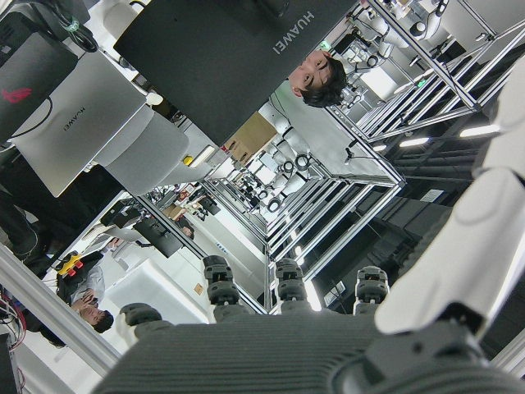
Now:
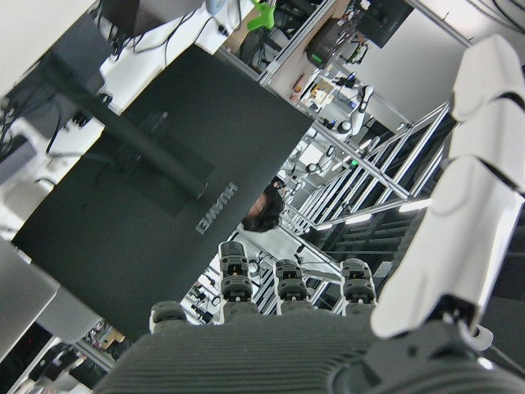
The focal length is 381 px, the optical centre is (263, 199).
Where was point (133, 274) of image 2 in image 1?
[214, 83]
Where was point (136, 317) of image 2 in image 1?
[214, 120]
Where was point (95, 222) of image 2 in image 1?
[185, 34]
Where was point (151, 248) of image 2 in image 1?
[231, 62]
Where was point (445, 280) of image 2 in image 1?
on the gripper
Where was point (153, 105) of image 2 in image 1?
out of view
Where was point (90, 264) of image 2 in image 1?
[179, 71]
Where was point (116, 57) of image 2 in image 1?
out of view
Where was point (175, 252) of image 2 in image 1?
[252, 68]
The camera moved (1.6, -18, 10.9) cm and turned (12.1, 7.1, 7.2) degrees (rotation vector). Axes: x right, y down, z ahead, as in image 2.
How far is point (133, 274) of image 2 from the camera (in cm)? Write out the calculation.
Same point in image 1: (214, 83)
Lens distortion: small
Corrected for the turn = (214, 83) rotated by (-12.1, -7.1, -7.2) degrees = (159, 175)
Shift in y = 175 − 274 = -99 px
Pixels from centre = 175 − 199 = -24 px
Depth = (focal length × move down − pixels from centre × move ahead) / shift = (381 × (-18) − (-24) × 10.9) / (-99) = (-6858 − (-261.6)) / (-99) = -6596.4 / (-99) = 66.6 cm
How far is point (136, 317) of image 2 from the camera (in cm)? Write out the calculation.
Same point in image 1: (214, 120)
Lens distortion: small
Corrected for the turn = (214, 120) rotated by (-12.1, -7.1, -7.2) degrees = (162, 210)
Shift in y = 210 − 317 = -107 px
Pixels from centre = 210 − 199 = 11 px
Depth = (focal length × move down − pixels from centre × move ahead) / shift = (381 × (-18) − 11 × 10.9) / (-107) = (-6858 − 119.9) / (-107) = -6977.9 / (-107) = 65.2 cm
